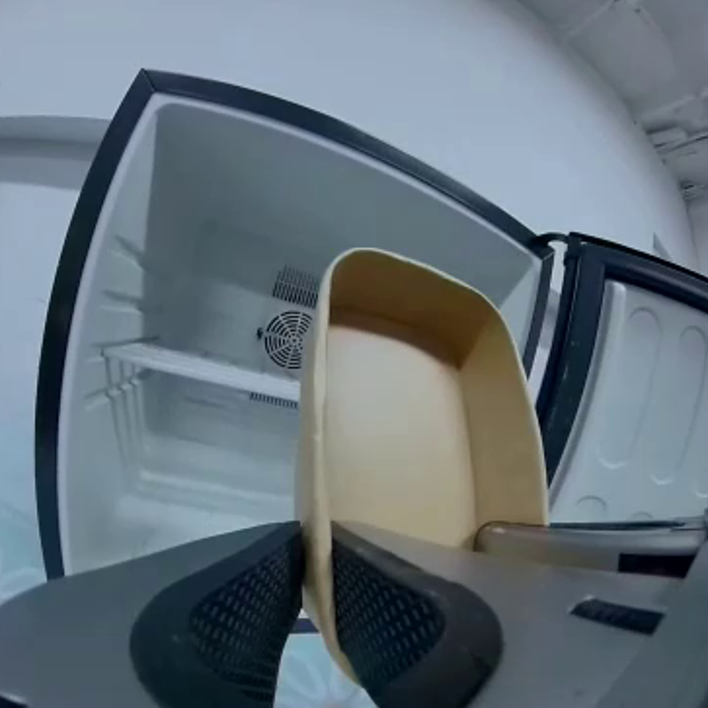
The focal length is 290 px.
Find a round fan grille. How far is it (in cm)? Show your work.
Pixel: (285, 332)
Edges: (277, 363), (289, 311)
Apparent span = √((289 - 277)² + (363 - 311)²) = 53 px
Real span ≈ 7.2 cm
Distance from the camera = focal length · real span / apparent span = 290 · 7.2 / 53 = 39.4 cm
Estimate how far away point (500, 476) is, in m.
0.137
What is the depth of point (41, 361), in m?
0.162
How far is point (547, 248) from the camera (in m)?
0.244
